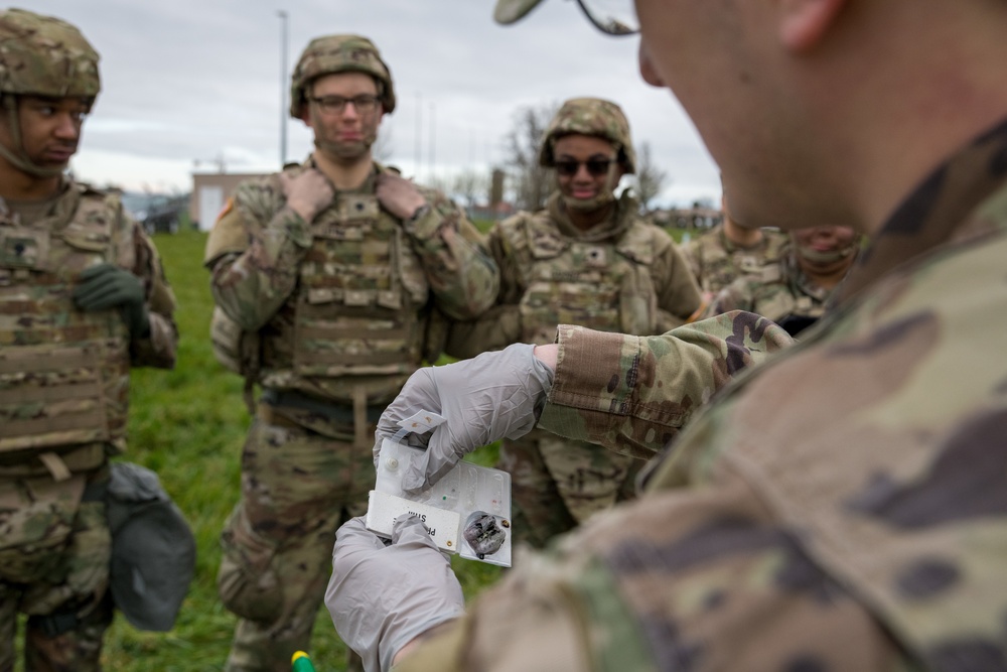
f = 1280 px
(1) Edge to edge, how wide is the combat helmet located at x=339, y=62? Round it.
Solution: Approx. 0.2 m
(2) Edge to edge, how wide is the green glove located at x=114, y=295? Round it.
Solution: Approx. 0.1 m
